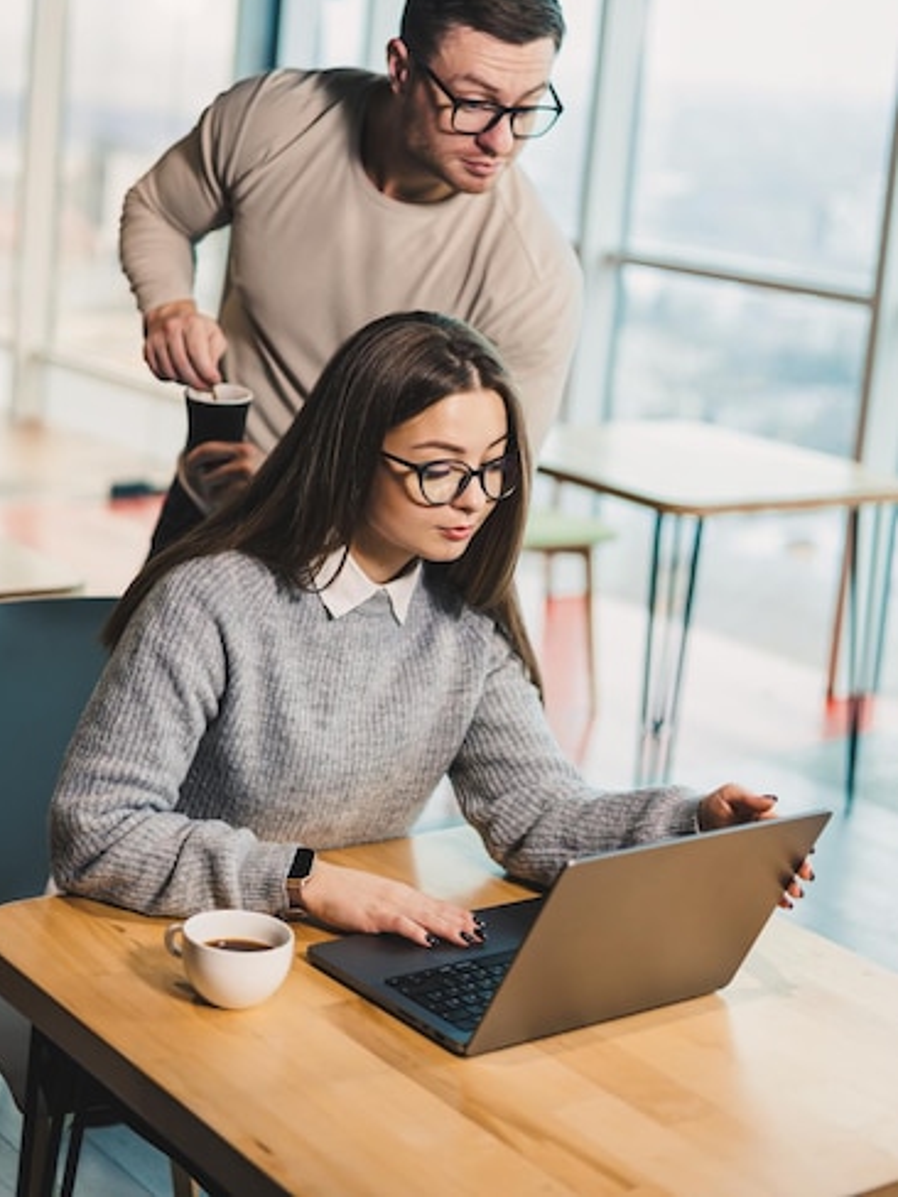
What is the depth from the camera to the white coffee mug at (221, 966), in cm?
156.9
